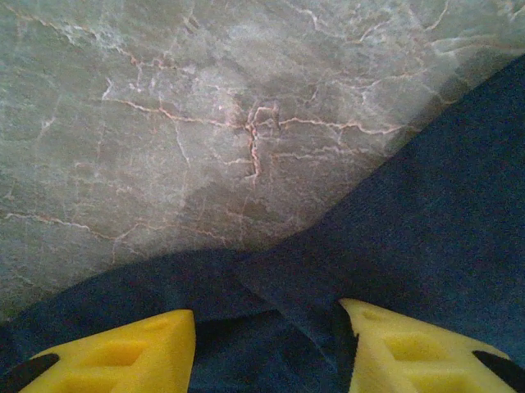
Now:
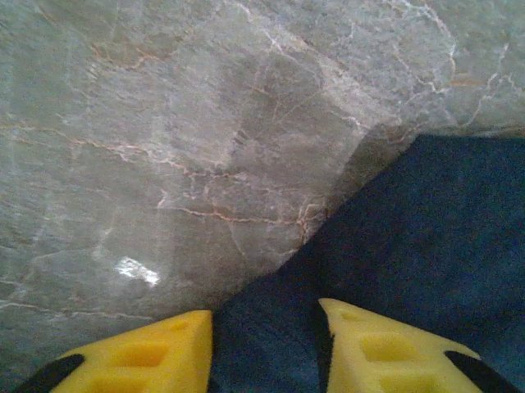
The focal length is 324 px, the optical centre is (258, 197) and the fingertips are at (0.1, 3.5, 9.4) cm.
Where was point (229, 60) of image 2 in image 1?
out of view
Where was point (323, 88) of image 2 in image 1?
out of view
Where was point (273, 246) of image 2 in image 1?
[219, 153]
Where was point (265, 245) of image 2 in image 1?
[211, 150]
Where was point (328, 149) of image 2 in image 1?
[282, 45]
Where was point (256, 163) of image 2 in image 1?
[206, 56]
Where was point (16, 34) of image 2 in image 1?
out of view
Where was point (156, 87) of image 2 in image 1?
out of view
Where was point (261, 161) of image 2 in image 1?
[211, 54]
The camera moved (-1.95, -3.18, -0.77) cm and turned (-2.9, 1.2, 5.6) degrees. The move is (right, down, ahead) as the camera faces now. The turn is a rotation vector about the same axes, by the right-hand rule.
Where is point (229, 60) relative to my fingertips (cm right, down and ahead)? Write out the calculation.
Same point in image 1: out of view, so can't triangulate
Depth ≈ 8.6 cm
Right of the camera = (x - centre x) × depth / focal length = (229 - 258) × 8.6 / 324 = -0.8 cm
Down from the camera = (y - centre y) × depth / focal length = (60 - 197) × 8.6 / 324 = -3.6 cm
From the fingertips = (right, down, depth) - fingertips = (-0.8, -3.6, 8.6) - (0.1, 3.5, 9.4) = (-0.9, -7.1, -0.8) cm
Between the fingers? no
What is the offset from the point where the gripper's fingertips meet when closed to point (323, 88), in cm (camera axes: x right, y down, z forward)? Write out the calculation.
Same point in image 1: out of view, so can't triangulate
Depth ≈ 8.7 cm
Right of the camera = (x - centre x) × depth / focal length = (323 - 258) × 8.7 / 324 = 1.7 cm
Down from the camera = (y - centre y) × depth / focal length = (88 - 197) × 8.7 / 324 = -2.9 cm
From the fingertips = (right, down, depth) - fingertips = (1.7, -2.9, 8.7) - (0.1, 3.5, 9.4) = (1.6, -6.4, -0.7) cm
Between the fingers? no
